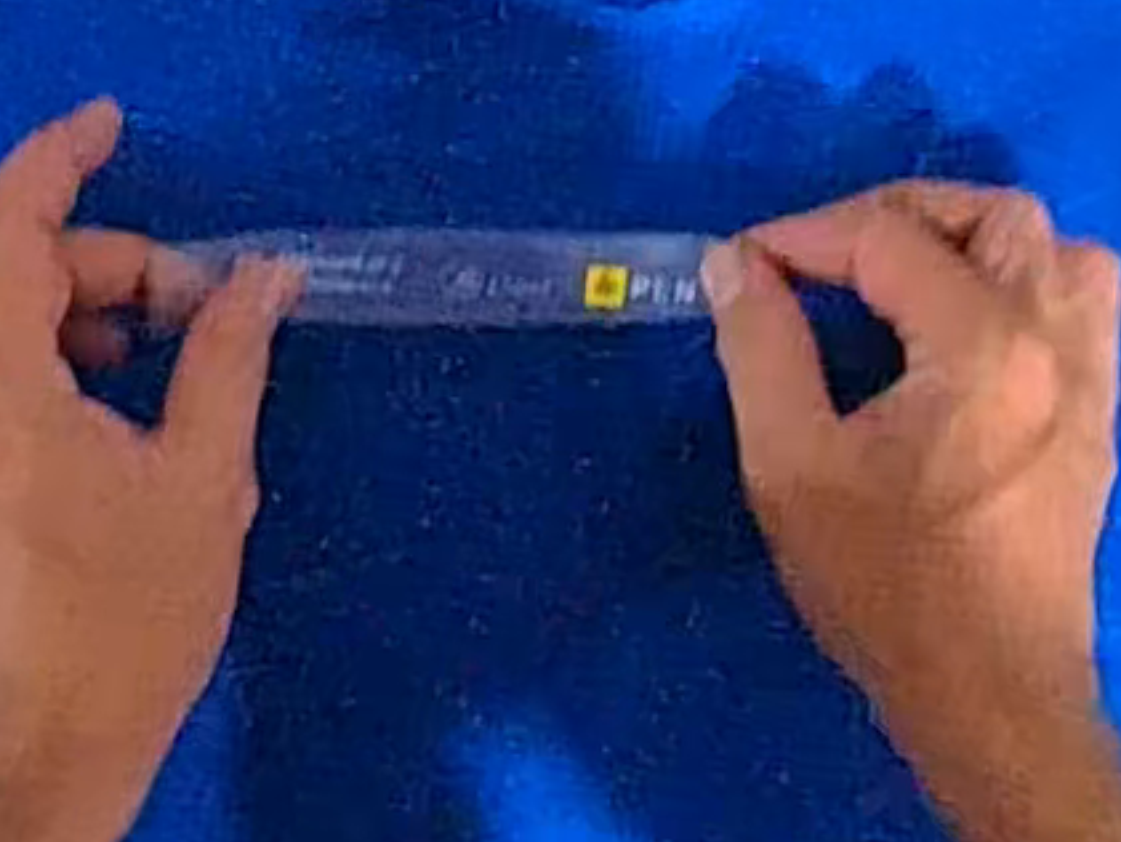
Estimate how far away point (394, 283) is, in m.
0.407
